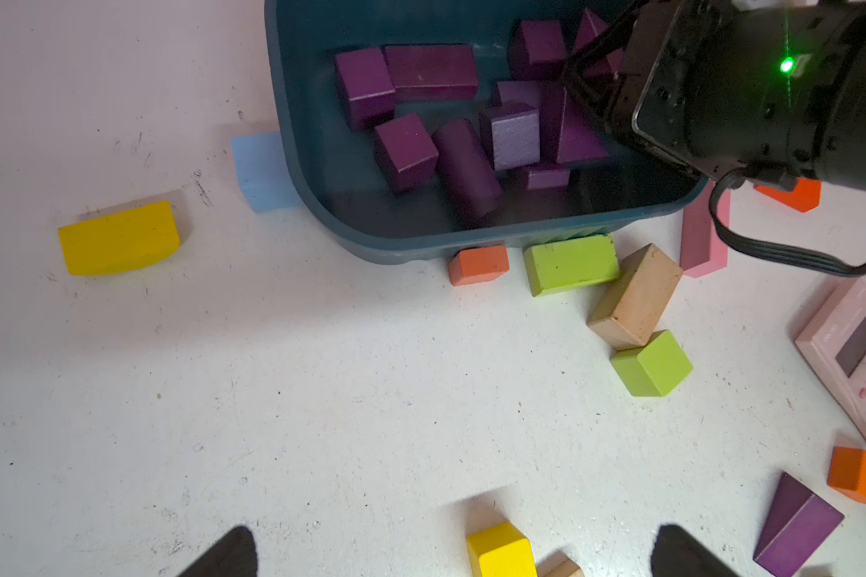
Which sideways direction, as seen in the image, moves the gripper toward the purple bar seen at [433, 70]? -> left
What displacement of the purple bar seen at [433, 70], in camera-frame left/right, up/down and forward/back, would make it coincide with the purple brick seen at [364, 78]? -> 3.9 cm left, 2.0 cm down, 2.7 cm back
